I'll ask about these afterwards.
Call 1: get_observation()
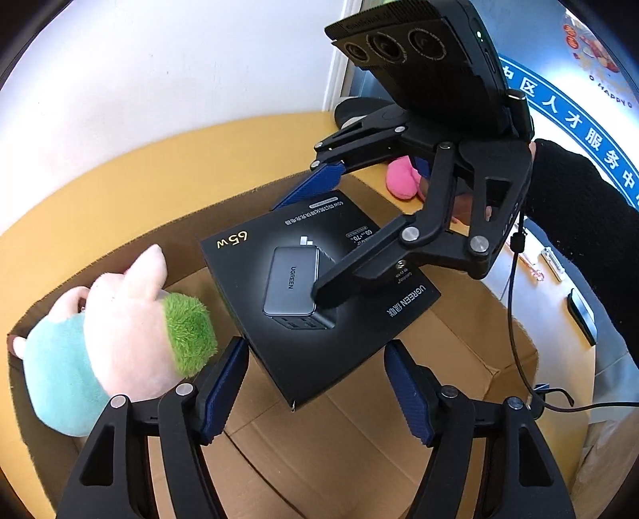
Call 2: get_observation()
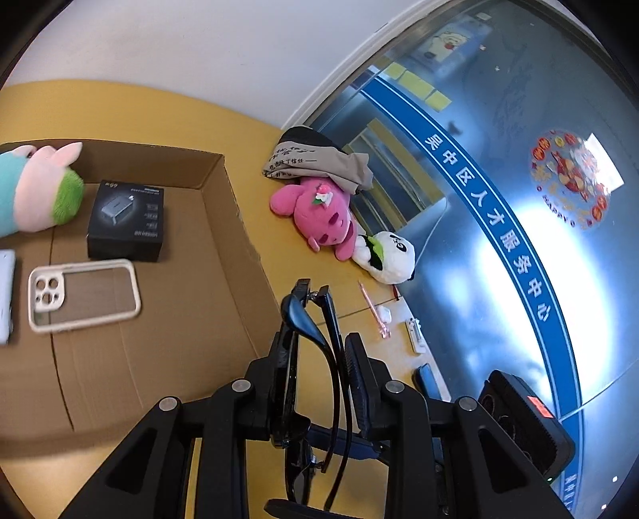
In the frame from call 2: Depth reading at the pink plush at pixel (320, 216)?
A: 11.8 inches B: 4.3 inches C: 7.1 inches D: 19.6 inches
D
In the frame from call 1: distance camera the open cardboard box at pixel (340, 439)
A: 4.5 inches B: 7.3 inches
B
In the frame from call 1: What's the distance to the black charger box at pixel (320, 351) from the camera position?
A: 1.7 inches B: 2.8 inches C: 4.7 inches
C
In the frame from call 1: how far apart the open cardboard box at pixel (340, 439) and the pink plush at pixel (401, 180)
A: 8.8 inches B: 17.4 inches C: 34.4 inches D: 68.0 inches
B
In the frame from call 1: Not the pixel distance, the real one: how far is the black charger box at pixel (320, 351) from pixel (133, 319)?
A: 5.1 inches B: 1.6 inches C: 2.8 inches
A
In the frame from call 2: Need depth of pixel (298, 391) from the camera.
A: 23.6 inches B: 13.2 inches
B
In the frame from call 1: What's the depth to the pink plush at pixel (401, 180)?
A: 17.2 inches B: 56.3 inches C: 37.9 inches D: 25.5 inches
A
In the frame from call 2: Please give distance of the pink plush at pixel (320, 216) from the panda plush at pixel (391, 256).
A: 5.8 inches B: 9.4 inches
B
